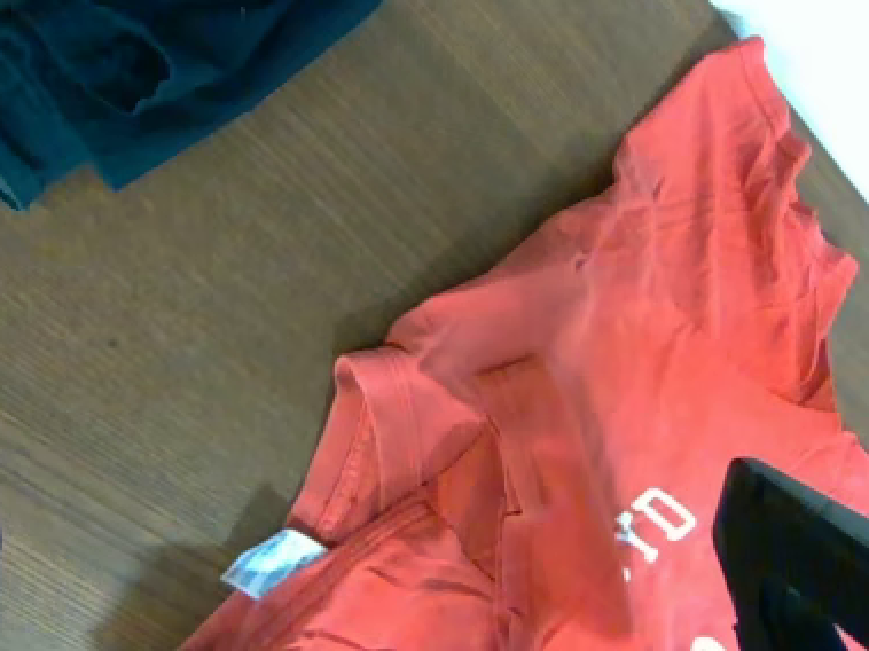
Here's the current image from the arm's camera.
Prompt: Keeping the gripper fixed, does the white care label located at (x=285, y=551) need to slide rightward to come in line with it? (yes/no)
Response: yes

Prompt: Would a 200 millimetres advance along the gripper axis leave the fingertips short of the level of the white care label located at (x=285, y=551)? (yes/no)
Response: no

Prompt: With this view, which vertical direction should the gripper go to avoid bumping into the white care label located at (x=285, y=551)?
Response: up

